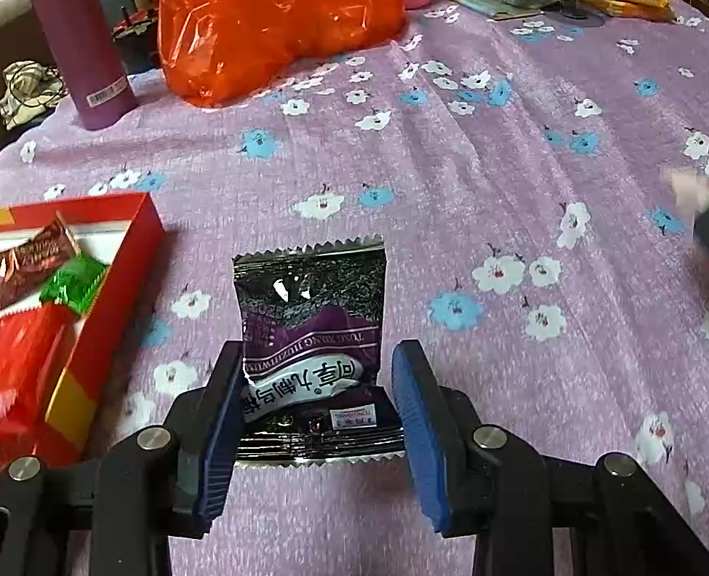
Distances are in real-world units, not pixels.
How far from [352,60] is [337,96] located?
0.237ft

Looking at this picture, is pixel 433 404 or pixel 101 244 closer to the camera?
pixel 433 404

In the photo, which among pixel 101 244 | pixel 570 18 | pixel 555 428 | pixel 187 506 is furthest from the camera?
pixel 570 18

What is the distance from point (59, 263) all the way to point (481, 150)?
268 mm

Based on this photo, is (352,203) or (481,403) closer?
(481,403)

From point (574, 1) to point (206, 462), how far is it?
617 mm

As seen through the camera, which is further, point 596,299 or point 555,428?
point 596,299

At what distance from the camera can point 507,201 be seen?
23.9cm

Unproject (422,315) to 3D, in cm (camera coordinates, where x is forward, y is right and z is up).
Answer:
(19.8, 3.0, -1.2)

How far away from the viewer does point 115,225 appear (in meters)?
0.247

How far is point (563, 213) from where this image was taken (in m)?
0.225

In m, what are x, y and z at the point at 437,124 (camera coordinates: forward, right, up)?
(0.293, 0.059, 0.112)

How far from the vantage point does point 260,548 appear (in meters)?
0.135

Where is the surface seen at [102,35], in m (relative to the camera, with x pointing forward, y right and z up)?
(0.321, -0.234, 0.231)

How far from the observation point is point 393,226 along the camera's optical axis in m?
0.236

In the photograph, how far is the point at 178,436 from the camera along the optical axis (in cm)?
8.0

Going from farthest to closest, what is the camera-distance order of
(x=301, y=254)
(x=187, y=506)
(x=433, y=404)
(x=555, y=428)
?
(x=555, y=428), (x=301, y=254), (x=433, y=404), (x=187, y=506)

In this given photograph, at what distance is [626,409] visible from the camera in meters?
0.150

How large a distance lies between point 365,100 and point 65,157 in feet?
0.841

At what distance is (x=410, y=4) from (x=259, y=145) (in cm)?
33.5

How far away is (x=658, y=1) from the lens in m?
0.382

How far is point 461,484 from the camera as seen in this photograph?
74 mm

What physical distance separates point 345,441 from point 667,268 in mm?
188
